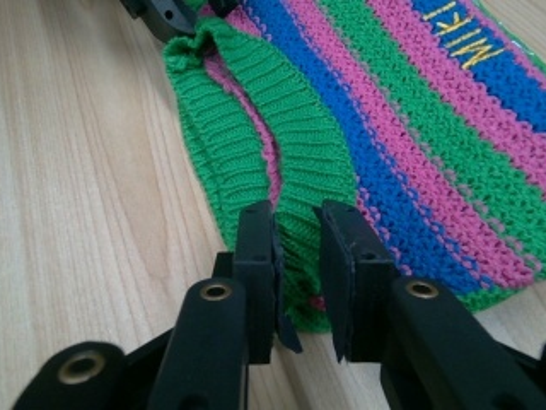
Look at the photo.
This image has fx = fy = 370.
Q1. Work out how far pixel (275,151) is from the camera's viewpoint.
A1. 0.121m

Q2. Looking at this photo, what's the depth of pixel (321,106)?
A2. 0.129m

Q3. Please report the distance between the lens and pixel (511,279).
A3. 0.091m

